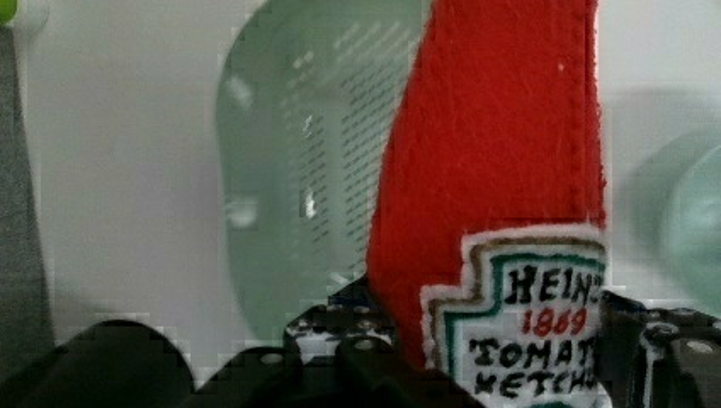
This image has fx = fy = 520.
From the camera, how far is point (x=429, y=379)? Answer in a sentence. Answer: Point (x=429, y=379) is at a depth of 88 mm.
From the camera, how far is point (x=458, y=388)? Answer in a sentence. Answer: Point (x=458, y=388) is at a depth of 86 mm.
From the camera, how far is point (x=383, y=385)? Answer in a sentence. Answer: Point (x=383, y=385) is at a depth of 88 mm.
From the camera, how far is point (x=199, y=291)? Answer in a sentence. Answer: Point (x=199, y=291) is at a depth of 353 mm.
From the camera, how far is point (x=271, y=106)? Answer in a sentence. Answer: Point (x=271, y=106) is at a depth of 351 mm.
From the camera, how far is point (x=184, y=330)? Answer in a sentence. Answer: Point (x=184, y=330) is at a depth of 350 mm.
